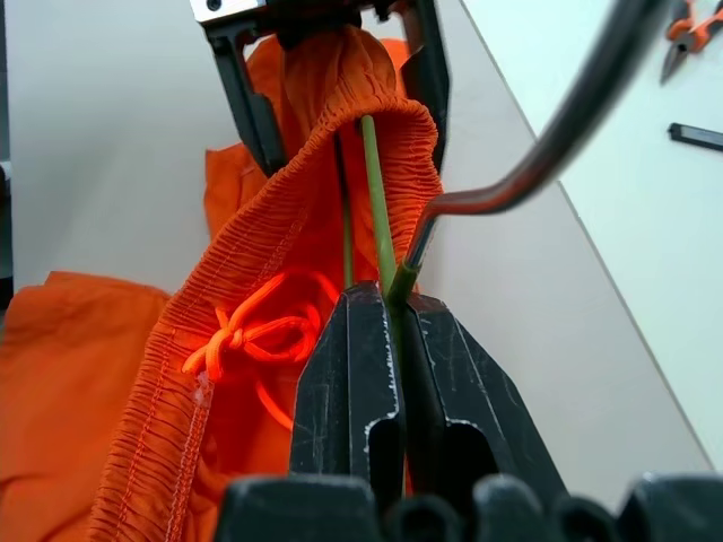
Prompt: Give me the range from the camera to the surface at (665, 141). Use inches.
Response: 13.8 in

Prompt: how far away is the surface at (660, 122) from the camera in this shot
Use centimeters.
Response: 35.8 cm

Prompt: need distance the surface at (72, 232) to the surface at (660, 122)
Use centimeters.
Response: 44.4 cm

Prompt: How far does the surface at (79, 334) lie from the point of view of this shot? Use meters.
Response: 0.252 m

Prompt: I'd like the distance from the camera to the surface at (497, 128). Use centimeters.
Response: 34.5 cm

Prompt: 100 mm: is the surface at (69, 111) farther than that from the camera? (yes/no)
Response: yes

